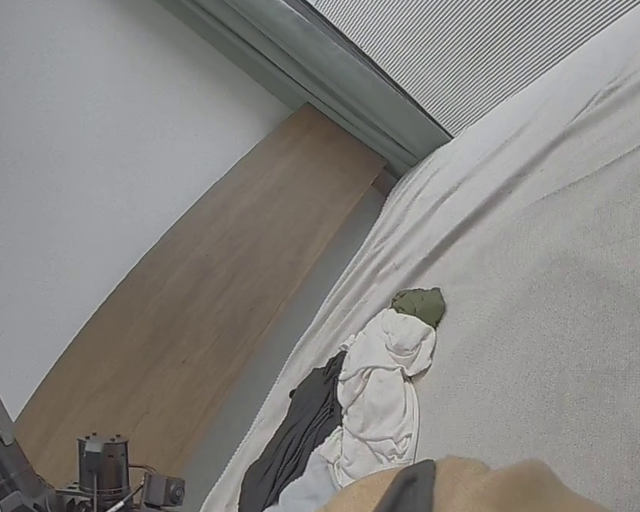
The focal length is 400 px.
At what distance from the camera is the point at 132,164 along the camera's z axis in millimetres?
1229

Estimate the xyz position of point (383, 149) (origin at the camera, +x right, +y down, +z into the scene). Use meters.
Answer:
(0.224, -0.397, 1.452)

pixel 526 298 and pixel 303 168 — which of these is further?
pixel 303 168

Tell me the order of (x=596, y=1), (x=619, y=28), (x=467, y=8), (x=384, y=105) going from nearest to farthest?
(x=619, y=28)
(x=596, y=1)
(x=467, y=8)
(x=384, y=105)

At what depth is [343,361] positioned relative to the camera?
63.1 centimetres

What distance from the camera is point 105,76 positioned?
50.63 inches

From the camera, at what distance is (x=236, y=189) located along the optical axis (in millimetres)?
1265

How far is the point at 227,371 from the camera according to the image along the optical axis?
1.05 metres

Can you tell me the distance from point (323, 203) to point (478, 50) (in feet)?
2.33

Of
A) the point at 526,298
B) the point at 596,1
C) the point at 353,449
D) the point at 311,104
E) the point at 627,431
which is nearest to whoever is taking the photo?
the point at 627,431

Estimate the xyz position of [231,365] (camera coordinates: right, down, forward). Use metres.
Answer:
(-0.240, 0.283, 1.056)

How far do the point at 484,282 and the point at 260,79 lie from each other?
134.1cm

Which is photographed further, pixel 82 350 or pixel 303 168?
pixel 303 168

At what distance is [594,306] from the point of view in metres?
0.29

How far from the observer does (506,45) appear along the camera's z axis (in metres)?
1.04

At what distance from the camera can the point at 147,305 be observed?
104.9 cm

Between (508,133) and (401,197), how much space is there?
48.9 centimetres

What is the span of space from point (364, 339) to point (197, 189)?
0.89 metres

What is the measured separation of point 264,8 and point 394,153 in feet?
2.24

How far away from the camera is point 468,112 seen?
1270mm

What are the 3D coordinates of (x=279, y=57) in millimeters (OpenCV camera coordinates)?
(-171, -695, 1365)

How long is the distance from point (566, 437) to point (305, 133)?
4.427ft

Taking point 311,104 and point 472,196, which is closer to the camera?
point 472,196
